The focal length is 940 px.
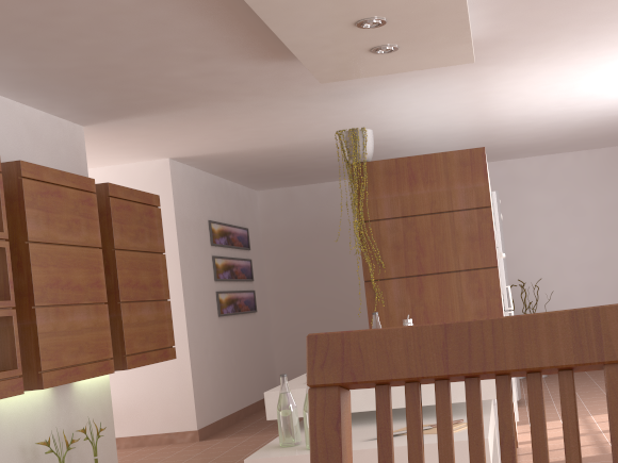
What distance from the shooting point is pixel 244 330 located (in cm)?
1012

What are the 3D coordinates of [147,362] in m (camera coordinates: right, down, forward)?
(-1.08, 0.88, 6.40)

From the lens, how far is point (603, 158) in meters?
10.6

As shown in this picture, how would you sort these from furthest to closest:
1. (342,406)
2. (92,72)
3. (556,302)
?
(556,302)
(92,72)
(342,406)

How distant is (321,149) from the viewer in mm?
8787

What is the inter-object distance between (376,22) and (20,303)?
234 cm

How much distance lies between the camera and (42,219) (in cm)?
522

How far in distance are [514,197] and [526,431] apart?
180 inches

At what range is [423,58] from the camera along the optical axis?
5170mm

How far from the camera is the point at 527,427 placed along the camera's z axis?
6.86 meters

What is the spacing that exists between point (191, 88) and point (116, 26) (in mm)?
1390

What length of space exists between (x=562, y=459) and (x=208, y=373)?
4076 millimetres

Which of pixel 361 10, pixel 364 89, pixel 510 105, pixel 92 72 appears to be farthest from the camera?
pixel 510 105

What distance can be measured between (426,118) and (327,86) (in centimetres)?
170

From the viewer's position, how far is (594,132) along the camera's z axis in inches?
369

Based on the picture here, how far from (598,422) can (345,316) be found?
15.5 ft

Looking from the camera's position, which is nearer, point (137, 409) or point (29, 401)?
point (29, 401)

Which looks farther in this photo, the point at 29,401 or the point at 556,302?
the point at 556,302

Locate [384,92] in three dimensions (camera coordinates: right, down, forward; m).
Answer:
(0.52, -0.97, 6.59)

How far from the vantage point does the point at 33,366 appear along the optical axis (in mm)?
5008

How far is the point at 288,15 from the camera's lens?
421 centimetres

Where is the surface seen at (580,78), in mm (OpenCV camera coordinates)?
(1951, -1106, 6730)

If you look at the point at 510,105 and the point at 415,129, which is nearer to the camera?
the point at 510,105
